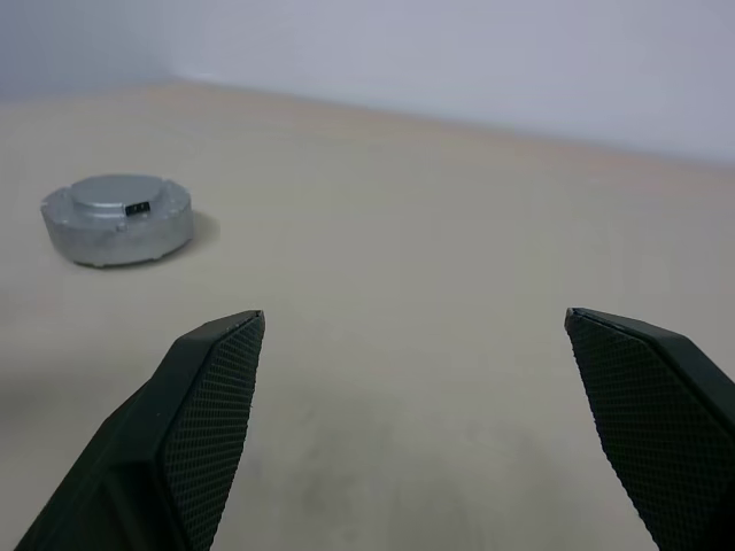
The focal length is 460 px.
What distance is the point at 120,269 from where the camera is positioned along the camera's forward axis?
0.29 m

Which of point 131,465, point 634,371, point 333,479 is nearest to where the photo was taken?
point 131,465

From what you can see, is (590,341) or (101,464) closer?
(101,464)

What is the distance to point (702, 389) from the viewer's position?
0.213 feet

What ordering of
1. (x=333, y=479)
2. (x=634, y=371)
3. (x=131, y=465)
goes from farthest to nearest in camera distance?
(x=333, y=479) → (x=634, y=371) → (x=131, y=465)

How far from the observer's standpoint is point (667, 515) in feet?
0.23

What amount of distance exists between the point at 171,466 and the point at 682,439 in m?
0.07

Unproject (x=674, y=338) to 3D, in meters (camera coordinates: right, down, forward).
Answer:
(0.053, 0.011, 0.075)

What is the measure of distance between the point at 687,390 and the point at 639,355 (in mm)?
11

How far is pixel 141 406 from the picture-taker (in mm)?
64

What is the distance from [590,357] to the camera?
0.305 ft

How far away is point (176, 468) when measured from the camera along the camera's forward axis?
0.200 ft

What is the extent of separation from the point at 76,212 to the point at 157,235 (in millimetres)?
50

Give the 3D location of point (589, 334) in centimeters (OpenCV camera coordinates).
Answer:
(4.7, 1.2, 9.3)

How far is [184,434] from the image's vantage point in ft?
0.21

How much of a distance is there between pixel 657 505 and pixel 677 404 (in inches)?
0.70

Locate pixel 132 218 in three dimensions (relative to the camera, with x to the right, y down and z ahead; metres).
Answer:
(-0.144, -0.036, 0.284)

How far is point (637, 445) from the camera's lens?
0.08 meters

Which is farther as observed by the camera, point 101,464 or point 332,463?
point 332,463

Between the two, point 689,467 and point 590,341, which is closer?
point 689,467

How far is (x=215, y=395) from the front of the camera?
0.07 m

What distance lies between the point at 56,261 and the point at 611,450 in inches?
12.84

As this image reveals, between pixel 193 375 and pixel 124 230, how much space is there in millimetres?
245
